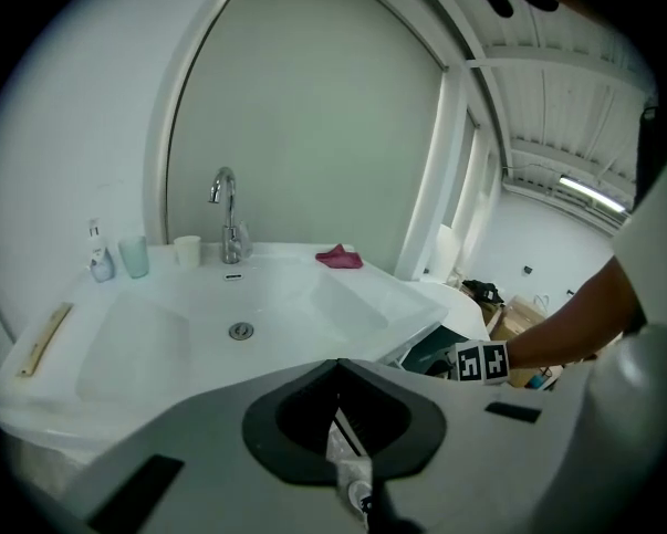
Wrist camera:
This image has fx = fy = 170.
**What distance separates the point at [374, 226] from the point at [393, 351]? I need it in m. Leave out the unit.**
0.940

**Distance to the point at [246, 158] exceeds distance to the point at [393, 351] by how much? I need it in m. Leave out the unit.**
0.265

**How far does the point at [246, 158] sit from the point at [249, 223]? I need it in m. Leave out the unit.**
0.260

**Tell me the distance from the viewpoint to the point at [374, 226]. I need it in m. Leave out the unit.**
1.091

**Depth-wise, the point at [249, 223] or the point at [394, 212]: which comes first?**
point at [249, 223]

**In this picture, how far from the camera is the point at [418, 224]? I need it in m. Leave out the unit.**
1.284

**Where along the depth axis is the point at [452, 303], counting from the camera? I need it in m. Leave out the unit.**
1.090

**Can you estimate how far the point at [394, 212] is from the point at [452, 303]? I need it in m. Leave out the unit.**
0.817

